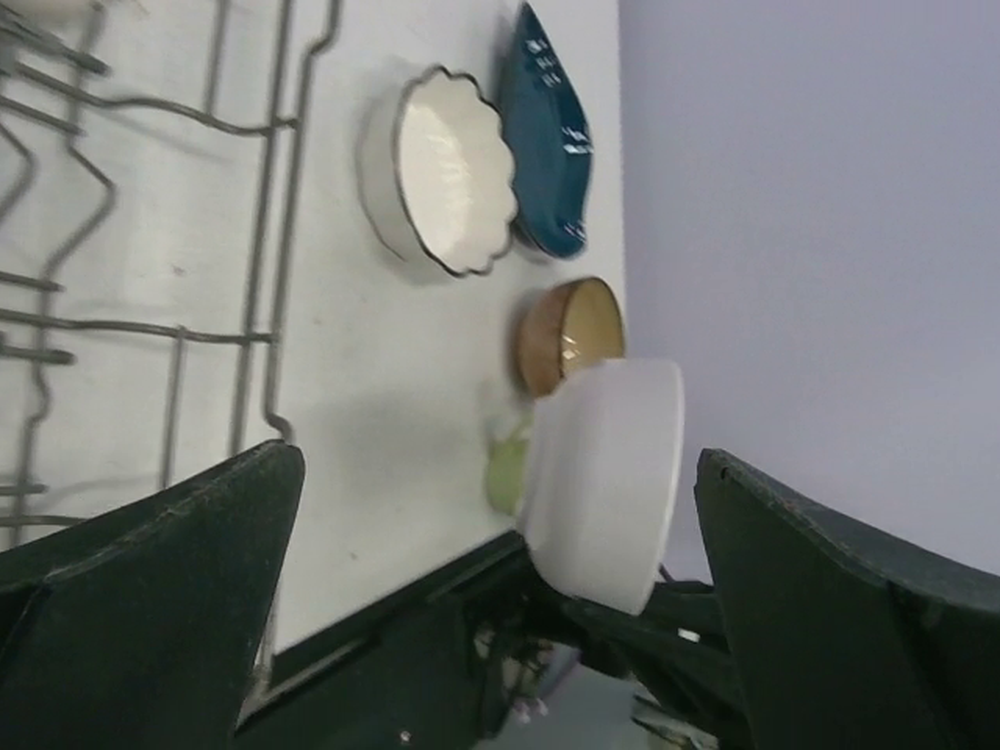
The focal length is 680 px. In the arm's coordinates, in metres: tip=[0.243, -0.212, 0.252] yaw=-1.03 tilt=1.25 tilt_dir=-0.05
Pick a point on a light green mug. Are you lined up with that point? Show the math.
Light green mug: at (507, 472)
Going straight down, the gripper lands at: (8, 429)
Offset right in the picture: about 0.364 m
Offset up in the picture: about -0.049 m
Picture right, in the arm's axes = (cos(yaw), sin(yaw)) = (cos(-1.03), sin(-1.03)) = (0.515, -0.857)
Picture up, in the arm's axes = (-sin(yaw), cos(yaw)) = (0.857, 0.515)
Move = offset right * picture right + offset up * picture up = 0.364 * (0.515, -0.857) + (-0.049) * (0.857, 0.515) = (0.145, -0.337) m
Goal = tip + move = (0.243, -0.212) + (0.145, -0.337) = (0.388, -0.549) m
Length of the move = sqrt(0.145^2 + (-0.337)^2) = 0.367 m
Lined up (within 0.02 m)? 0.367 >= 0.02, so no
